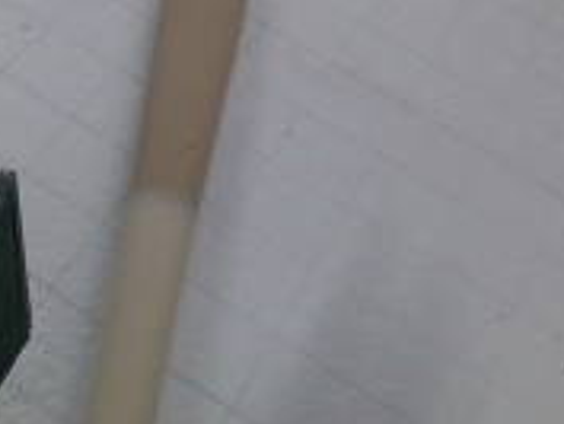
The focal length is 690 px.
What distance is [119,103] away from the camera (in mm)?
179

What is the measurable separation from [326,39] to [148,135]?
0.065m

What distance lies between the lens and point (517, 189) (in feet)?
0.635

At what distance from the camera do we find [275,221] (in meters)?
0.173

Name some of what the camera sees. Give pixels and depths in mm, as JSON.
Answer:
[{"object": "spoon handle", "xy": [183, 135], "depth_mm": 171}]

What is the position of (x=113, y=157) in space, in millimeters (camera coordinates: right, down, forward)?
(-42, -14, 171)

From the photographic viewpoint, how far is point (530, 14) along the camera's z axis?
0.228 m

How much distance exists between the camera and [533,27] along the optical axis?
22.6cm

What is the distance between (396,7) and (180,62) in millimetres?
77

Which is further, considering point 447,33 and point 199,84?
point 447,33

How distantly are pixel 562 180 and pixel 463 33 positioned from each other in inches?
2.16

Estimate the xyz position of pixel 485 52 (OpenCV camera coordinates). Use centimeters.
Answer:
(6.3, -5.0, 21.5)

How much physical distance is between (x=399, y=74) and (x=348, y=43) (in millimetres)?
18

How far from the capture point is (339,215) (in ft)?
0.583

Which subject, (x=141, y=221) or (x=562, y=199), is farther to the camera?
(x=562, y=199)

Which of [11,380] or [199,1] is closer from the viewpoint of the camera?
[11,380]

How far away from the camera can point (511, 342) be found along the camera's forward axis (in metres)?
0.172

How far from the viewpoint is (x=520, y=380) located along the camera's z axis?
16.8 centimetres
